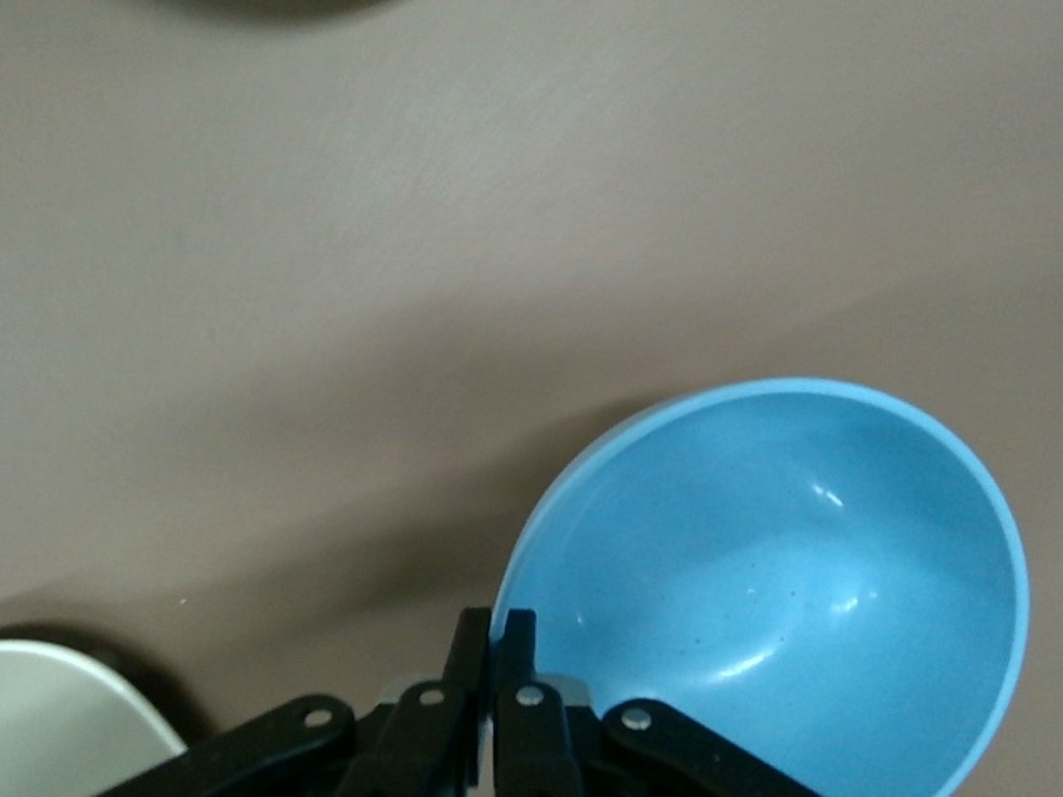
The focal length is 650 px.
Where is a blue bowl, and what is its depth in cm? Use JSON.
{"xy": [784, 560], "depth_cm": 18.6}
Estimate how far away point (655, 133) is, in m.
0.21
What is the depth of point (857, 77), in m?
0.21
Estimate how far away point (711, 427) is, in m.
0.17
